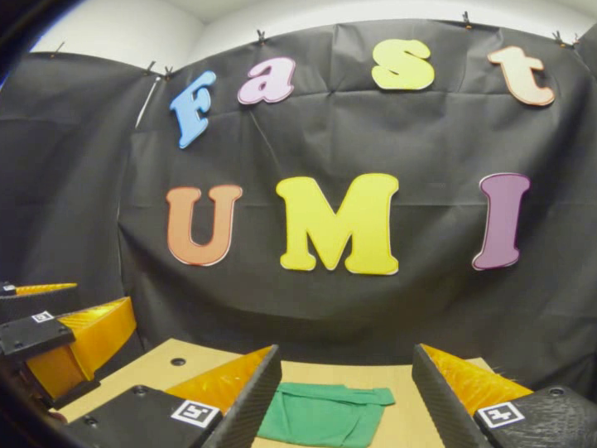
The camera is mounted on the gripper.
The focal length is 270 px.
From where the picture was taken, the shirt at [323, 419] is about 45 cm away.
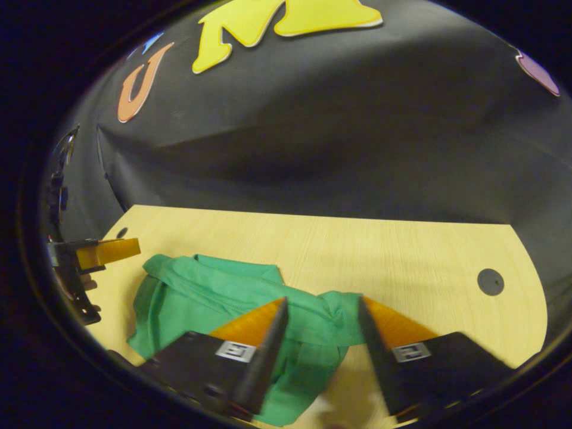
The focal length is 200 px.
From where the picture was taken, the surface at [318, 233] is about 30 cm away.
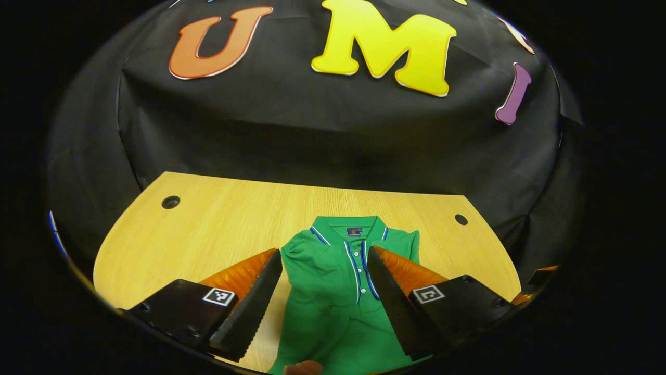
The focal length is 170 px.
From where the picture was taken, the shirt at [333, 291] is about 21 cm away.
